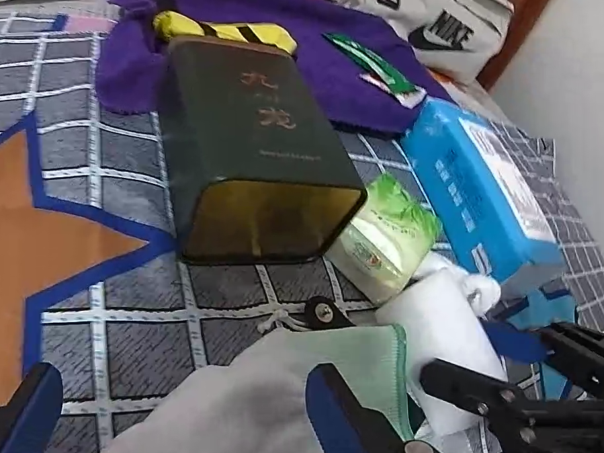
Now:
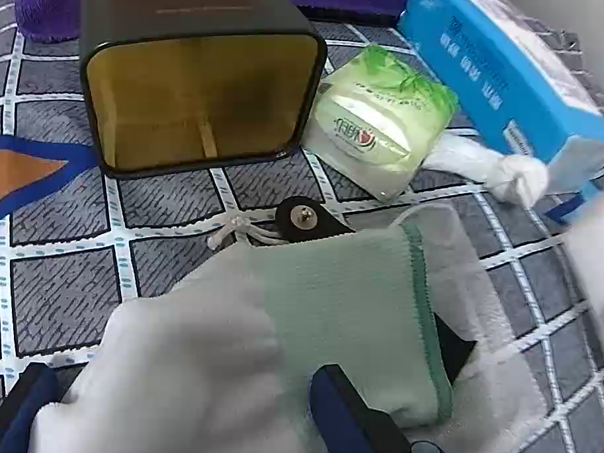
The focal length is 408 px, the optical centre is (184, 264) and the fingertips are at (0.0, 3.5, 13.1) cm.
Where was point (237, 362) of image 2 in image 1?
[277, 413]
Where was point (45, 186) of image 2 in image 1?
[130, 260]
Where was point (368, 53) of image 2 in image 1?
[382, 180]
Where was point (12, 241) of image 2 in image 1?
[105, 304]
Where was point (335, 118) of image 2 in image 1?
[355, 241]
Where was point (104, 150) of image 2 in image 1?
[181, 240]
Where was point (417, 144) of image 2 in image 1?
[409, 267]
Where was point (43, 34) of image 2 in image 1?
[115, 104]
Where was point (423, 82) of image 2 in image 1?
[419, 212]
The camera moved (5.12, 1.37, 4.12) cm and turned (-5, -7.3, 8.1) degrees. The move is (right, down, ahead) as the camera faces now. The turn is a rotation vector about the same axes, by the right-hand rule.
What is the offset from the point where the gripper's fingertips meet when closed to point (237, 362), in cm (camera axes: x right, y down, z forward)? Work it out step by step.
In image 1: (277, 413)
Lens distortion: too large to triangulate
Depth ≈ 10.7 cm
Right of the camera = (x - centre x) × depth / focal length = (237 - 184) × 10.7 / 408 = 1.4 cm
Down from the camera = (y - centre y) × depth / focal length = (362 - 264) × 10.7 / 408 = 2.6 cm
From the fingertips = (right, down, depth) - fingertips = (1.4, 2.6, 10.7) - (0.0, 3.5, 13.1) = (1.4, -0.9, -2.4) cm
If I closed now, would that point be between the fingertips? maybe
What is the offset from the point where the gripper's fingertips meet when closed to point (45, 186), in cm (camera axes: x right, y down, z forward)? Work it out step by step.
In image 1: (130, 260)
Lens distortion: small
Without the rotation = (130, 260) rotated by (5, 7.3, -8.1) degrees = (180, 229)
Parallax in x = 180 - 45 = 135 px
Pixels from centre = 180 - 184 = -4 px
Depth = (focal length × move right - pixels from centre × move ahead) / parallax = (408 × 5.12 - (-4) × 4.12) / 135 = (2088.96 - (-16.48)) / 135 = 2105.44 / 135 = 15.6 cm
Right of the camera ≈ -5.6 cm
Down from the camera ≈ -3.2 cm
From the fingertips = (right, down, depth) - fingertips = (-5.6, -3.2, 15.6) - (0.0, 3.5, 13.1) = (-5.6, -6.7, 2.5) cm
If I closed now, would that point be between the fingertips? no
